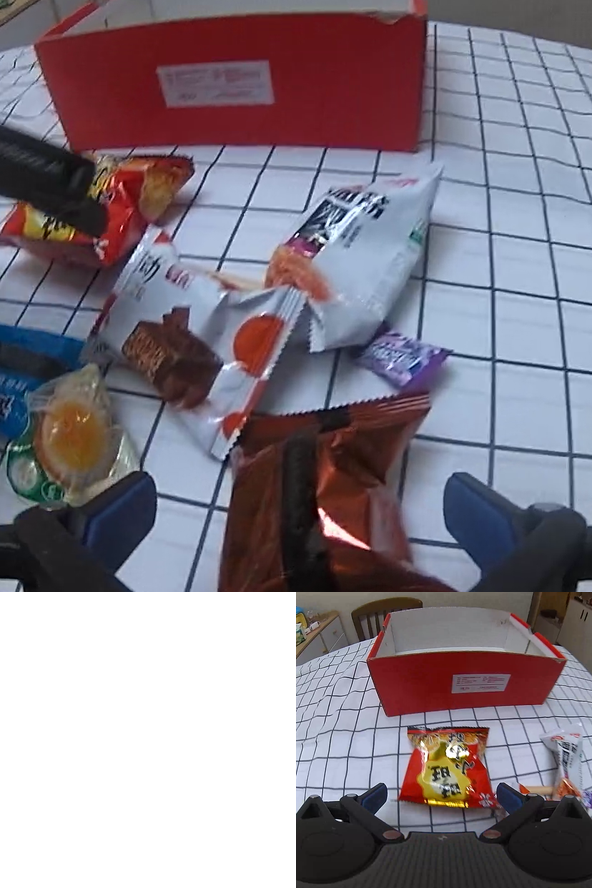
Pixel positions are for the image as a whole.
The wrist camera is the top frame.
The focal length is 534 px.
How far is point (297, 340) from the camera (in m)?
0.257
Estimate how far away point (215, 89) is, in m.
0.329
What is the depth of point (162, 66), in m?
0.316
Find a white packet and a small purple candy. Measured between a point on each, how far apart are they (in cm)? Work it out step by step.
White packet: at (364, 254), depth ~ 25.7 cm
Small purple candy: at (401, 358), depth ~ 23.8 cm
Offset in the image plane ~ 5.3 cm
Depth offset = 25.7 - 23.8 = 1.9 cm
Distance = sqrt(offset in the image plane**2 + depth offset**2) = sqrt(5.3**2 + 1.9**2) = 5.6 cm
